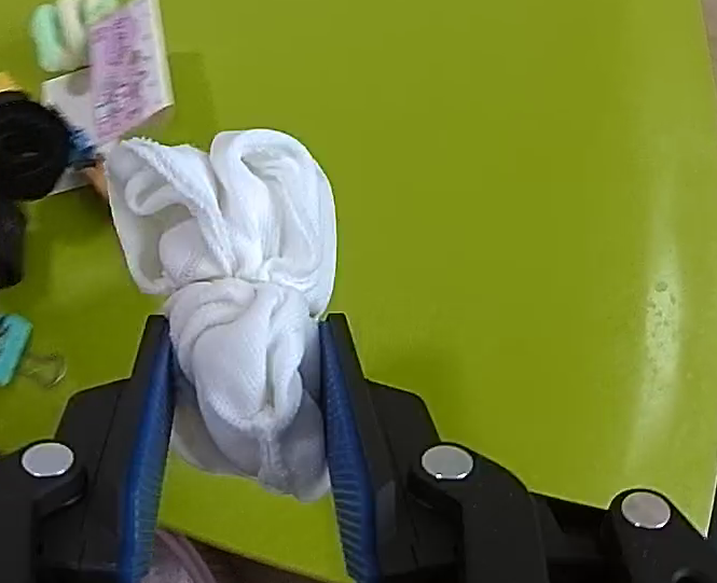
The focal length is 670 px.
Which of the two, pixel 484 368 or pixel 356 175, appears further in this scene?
pixel 356 175

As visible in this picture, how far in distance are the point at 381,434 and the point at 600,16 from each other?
262 mm

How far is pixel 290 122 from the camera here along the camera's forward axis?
10.09 inches

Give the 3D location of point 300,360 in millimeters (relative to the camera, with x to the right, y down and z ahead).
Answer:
(-9, 11, 107)

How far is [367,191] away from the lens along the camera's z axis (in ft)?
0.80

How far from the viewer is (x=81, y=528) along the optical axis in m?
0.07

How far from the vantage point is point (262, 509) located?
0.20 m

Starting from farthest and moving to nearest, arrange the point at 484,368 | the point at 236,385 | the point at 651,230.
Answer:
the point at 651,230 → the point at 484,368 → the point at 236,385

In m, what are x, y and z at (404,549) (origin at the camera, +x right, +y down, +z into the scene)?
(0.006, 0.031, 0.076)

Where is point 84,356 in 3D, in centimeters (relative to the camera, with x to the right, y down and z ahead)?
(-9.5, 2.5, 22.0)

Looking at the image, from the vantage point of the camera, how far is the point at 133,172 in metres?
0.12

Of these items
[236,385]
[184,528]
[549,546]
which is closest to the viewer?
[549,546]

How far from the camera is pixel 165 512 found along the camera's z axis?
20.1cm

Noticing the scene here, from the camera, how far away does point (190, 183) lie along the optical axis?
11.3cm

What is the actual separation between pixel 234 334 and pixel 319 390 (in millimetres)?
17

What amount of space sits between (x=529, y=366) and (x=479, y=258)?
43 mm

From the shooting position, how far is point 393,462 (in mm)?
87

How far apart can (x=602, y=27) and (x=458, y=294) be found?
0.15 m

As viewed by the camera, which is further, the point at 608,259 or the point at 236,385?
the point at 608,259

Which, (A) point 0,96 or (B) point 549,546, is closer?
(B) point 549,546

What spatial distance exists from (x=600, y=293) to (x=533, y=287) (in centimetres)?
2.6

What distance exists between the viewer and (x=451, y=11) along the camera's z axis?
0.912 ft

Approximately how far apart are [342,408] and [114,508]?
36 mm
